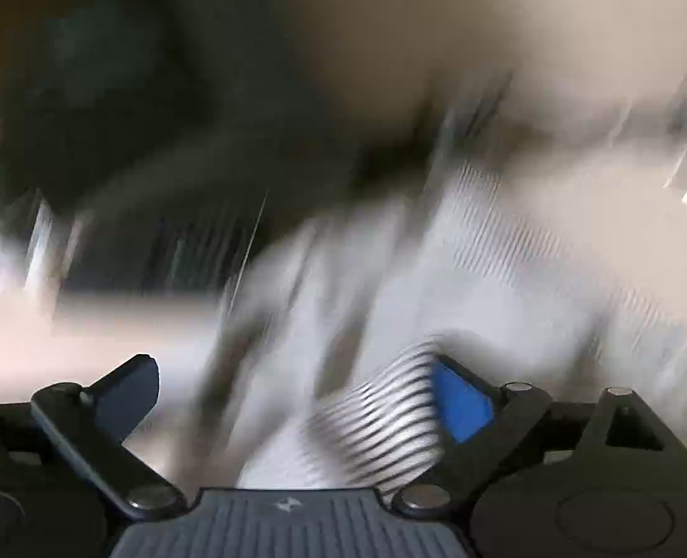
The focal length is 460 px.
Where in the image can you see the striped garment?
(378,427)

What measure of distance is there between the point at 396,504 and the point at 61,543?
0.044 m

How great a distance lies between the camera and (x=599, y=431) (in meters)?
0.073

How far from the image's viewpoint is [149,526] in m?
0.049

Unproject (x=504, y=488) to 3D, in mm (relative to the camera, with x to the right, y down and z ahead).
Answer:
(24, 30, 60)

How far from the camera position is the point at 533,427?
0.256ft

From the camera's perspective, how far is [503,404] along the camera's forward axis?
9.4 cm

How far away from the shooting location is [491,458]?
0.069 m

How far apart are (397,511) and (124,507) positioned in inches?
1.45

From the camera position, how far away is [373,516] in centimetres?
5.5

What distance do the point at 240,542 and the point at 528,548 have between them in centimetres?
3.5

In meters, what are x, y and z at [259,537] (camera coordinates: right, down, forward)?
(-0.009, 0.032, 0.050)

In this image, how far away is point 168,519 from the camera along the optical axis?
52mm

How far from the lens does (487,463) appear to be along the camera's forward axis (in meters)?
0.067
